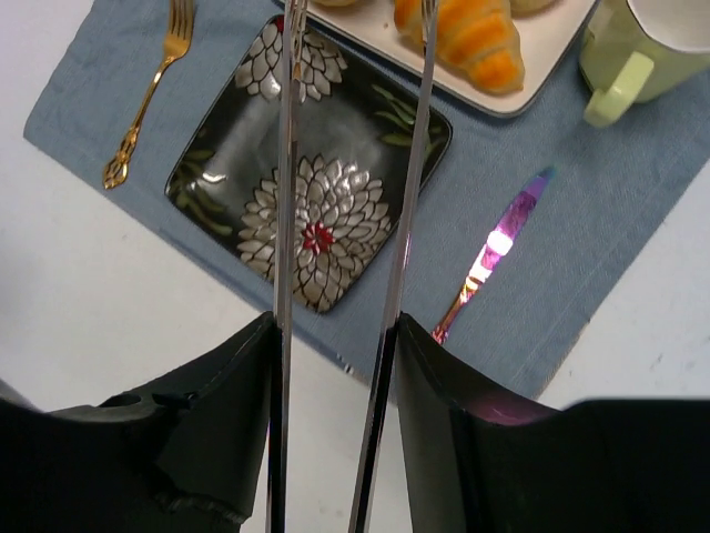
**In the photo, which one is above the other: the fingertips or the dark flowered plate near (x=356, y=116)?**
the dark flowered plate near (x=356, y=116)

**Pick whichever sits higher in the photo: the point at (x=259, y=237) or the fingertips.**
the point at (x=259, y=237)

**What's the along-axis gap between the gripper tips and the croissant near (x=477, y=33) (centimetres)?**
24.1 centimetres

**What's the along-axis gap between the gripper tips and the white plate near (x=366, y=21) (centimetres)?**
30.8 centimetres

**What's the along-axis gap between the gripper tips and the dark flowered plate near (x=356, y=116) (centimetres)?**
25.2 centimetres

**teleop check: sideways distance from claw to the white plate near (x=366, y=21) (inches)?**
right: 0.5 inches

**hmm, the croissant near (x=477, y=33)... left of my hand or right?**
right

